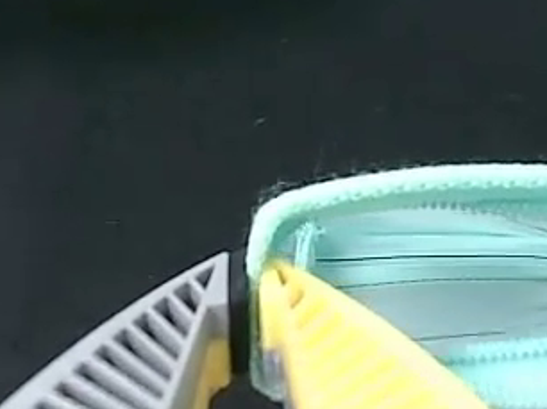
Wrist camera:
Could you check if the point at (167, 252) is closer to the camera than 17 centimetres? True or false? false
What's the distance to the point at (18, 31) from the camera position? Roughly 47.1 centimetres from the viewpoint.
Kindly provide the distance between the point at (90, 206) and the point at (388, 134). That's roughly 14.4 centimetres.
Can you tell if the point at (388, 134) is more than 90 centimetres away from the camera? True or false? false
